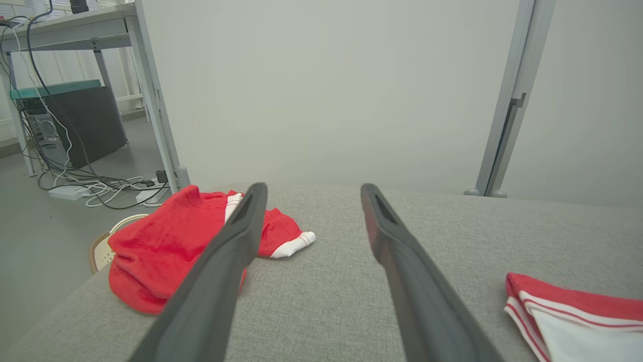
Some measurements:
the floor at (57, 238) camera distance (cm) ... 95.7
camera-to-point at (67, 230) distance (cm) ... 100.4
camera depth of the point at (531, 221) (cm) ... 33.7
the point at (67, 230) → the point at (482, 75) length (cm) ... 162.4
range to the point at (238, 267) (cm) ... 7.4
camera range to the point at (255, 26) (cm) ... 64.6
